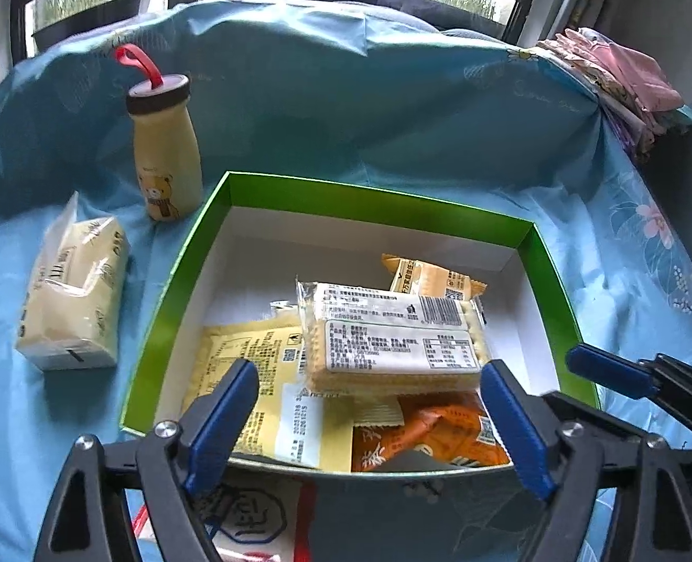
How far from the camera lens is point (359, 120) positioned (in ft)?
1.194

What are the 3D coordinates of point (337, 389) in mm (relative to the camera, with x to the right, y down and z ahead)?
(-4, 51, 145)

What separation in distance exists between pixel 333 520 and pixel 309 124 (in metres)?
0.390

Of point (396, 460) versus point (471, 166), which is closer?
point (396, 460)

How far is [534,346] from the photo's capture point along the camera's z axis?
228mm

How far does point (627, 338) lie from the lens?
0.268 meters

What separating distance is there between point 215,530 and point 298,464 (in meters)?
0.063

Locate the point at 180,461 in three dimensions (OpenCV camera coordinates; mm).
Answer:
(-44, 46, 66)

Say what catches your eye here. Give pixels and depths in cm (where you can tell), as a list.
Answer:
- cracker pack [390,339]: 15.8 cm
- yellow sachet [246,355]
- tan wrapped cake [432,279]: 22.1 cm
- red-edged snack bag [262,528]: 12.6 cm
- blue cloth [424,119]: 38.1 cm

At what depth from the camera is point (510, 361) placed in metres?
0.237

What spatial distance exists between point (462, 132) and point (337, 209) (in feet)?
0.865

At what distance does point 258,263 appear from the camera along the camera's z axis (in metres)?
0.271

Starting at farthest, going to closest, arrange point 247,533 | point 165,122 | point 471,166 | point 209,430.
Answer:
point 471,166
point 165,122
point 247,533
point 209,430

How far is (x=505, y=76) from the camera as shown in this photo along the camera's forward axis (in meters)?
0.378

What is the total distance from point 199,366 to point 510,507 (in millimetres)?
239

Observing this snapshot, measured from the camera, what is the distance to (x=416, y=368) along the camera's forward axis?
150mm

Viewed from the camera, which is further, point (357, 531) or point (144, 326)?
point (144, 326)

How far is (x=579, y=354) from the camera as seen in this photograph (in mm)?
136
